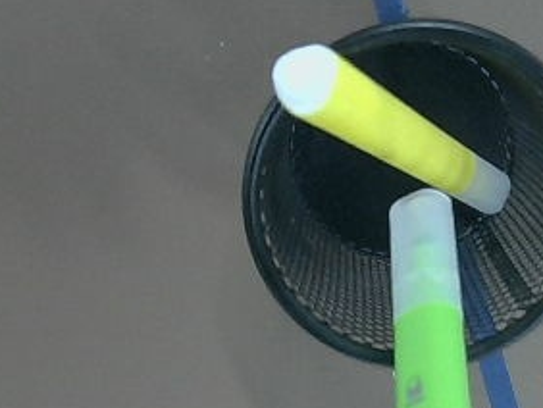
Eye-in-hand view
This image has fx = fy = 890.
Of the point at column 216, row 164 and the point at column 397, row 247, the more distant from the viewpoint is the point at column 216, row 164.
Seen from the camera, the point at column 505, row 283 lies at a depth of 0.251 m.
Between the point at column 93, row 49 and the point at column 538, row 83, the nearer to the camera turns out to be the point at column 538, row 83.
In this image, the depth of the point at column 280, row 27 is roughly 0.310 m.
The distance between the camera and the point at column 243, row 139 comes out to 0.320 m.
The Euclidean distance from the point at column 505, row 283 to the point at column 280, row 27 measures 0.120 m.
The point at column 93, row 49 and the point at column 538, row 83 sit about 0.161 m from each other.
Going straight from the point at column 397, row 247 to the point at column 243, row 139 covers 0.119 m.
